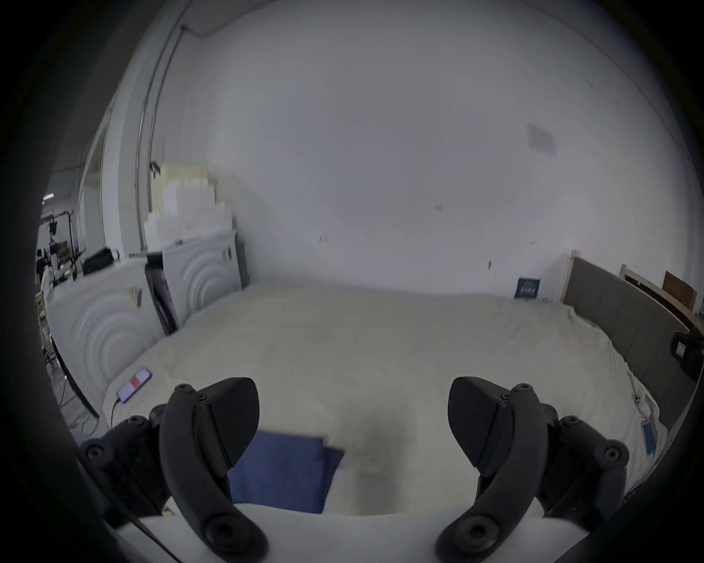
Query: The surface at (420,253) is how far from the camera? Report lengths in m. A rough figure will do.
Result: 1.10 metres
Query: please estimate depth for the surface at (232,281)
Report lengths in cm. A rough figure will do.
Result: 123 centimetres
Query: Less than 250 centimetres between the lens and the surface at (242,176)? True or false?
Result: true
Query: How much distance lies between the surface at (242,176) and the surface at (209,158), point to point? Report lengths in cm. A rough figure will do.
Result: 45 centimetres
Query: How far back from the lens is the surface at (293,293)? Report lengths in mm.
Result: 1080 millimetres
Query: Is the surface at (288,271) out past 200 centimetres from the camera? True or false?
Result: false
